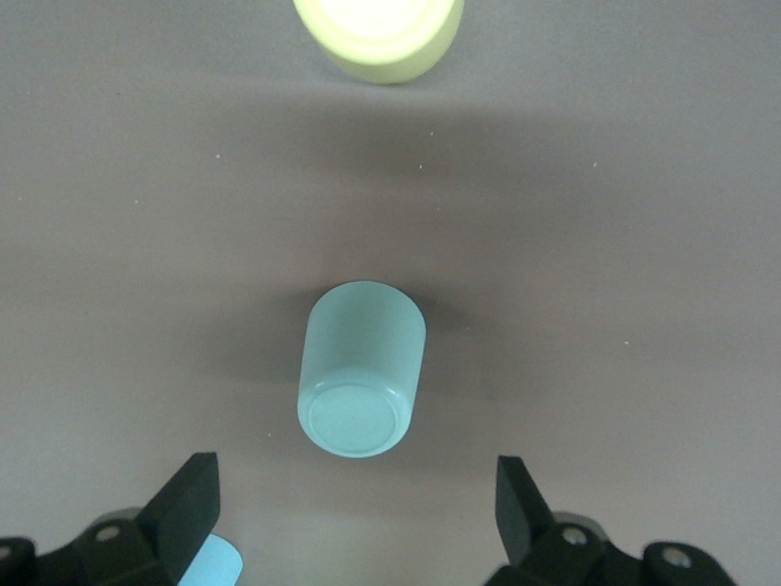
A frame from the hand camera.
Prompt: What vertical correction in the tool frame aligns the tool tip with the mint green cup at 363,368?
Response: Up 0.018 m.

